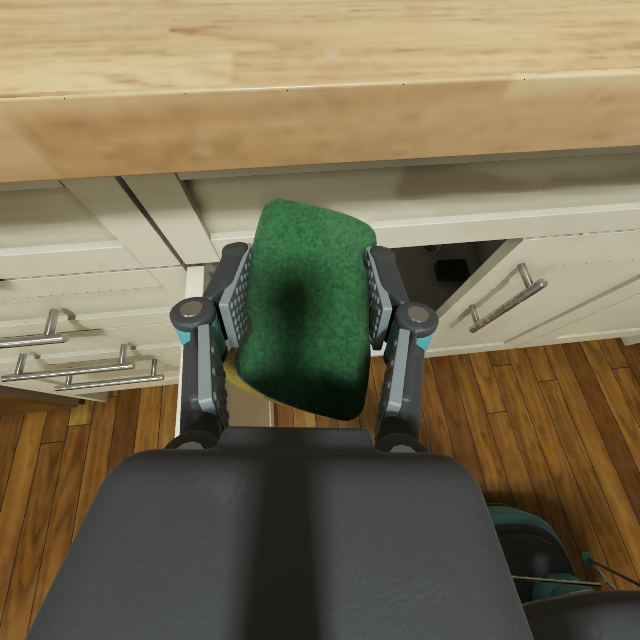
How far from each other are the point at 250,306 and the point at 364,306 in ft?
0.16

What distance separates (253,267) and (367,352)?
0.202ft

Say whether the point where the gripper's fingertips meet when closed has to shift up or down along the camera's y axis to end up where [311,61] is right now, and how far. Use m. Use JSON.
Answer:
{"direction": "up", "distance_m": 0.099}

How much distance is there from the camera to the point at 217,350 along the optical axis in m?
0.10

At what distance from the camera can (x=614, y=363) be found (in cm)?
103.3

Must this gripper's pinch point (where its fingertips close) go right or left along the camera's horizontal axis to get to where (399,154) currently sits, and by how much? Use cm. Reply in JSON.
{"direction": "right", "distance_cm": 4.9}

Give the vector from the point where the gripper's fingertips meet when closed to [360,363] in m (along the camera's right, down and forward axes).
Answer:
(0.022, 0.035, -0.017)

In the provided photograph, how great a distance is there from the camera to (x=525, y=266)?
1.240 ft

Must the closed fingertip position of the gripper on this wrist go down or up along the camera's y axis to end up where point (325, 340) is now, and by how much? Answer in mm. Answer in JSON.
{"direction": "down", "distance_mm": 26}

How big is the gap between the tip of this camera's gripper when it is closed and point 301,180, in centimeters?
13.2

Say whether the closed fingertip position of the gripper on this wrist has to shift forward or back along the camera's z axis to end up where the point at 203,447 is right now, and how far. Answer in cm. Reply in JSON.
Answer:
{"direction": "back", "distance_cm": 6.9}

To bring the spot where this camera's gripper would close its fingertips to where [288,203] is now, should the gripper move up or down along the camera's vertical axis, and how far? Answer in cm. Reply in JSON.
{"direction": "up", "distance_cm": 4.0}

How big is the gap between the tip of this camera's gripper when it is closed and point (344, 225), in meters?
0.03

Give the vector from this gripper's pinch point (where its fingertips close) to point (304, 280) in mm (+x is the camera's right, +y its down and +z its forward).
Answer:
(-2, 0, -5)

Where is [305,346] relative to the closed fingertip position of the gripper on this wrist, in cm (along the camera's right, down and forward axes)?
(-0.1, 2.9, -1.5)

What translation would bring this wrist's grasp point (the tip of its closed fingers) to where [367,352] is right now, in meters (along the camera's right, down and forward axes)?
(0.025, 0.031, -0.016)

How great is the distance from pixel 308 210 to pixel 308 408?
94 mm

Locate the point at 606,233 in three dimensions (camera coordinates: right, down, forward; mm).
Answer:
(331, -100, 338)

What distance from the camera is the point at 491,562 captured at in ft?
0.14

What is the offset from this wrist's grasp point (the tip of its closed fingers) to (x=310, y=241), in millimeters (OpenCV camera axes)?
(1, -19, 2)
